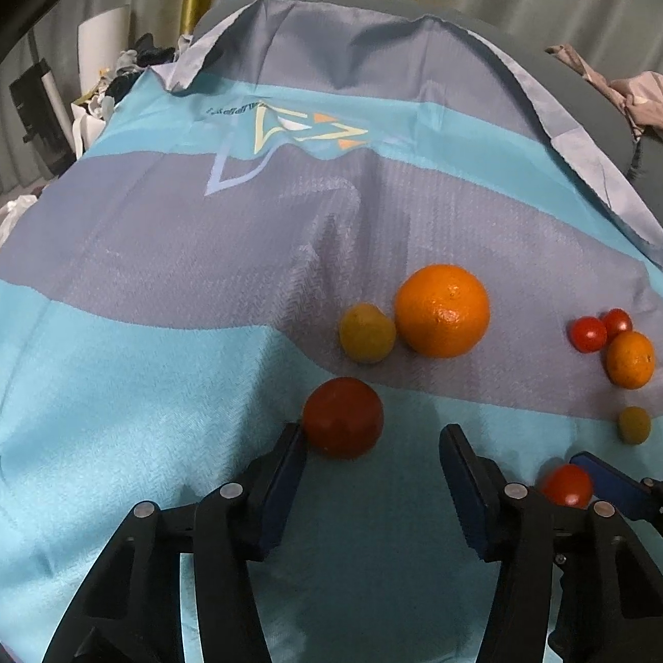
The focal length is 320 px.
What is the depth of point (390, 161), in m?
0.202
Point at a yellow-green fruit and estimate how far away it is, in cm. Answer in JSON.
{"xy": [366, 332], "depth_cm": 13.6}
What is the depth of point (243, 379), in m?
0.104
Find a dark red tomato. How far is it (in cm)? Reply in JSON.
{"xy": [343, 417], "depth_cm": 10.9}
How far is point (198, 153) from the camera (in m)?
0.204
